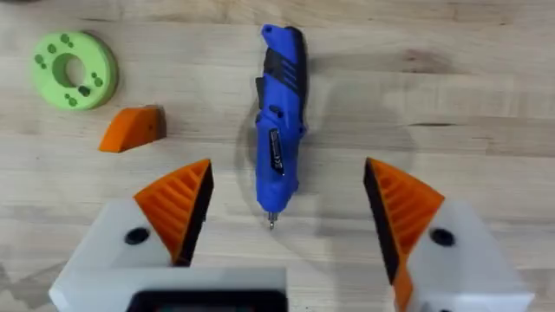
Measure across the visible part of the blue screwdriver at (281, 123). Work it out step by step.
Actual span: about 19.7 cm
Opposite edges: (281, 28), (281, 211)
Span in the image = 211 - 28 = 183 px
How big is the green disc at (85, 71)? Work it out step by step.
Actual span: about 9.0 cm
Opposite edges: (32, 71), (116, 71)
Span in the image = 116 - 32 = 84 px
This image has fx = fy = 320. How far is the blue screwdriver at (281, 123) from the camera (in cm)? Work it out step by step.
Distance from the camera = focal length * actual span / span in the image = 320 * 19.7 / 183 = 34.4 cm
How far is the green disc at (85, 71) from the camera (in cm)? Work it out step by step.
Distance from the camera = focal length * actual span / span in the image = 320 * 9.0 / 84 = 34.3 cm
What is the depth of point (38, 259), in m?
0.41
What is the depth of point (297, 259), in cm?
40.5
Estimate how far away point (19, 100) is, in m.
0.38
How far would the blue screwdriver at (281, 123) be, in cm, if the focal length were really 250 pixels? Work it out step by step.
Distance from the camera = focal length * actual span / span in the image = 250 * 19.7 / 183 = 26.9 cm
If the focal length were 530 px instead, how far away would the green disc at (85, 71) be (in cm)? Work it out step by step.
Distance from the camera = focal length * actual span / span in the image = 530 * 9.0 / 84 = 56.8 cm
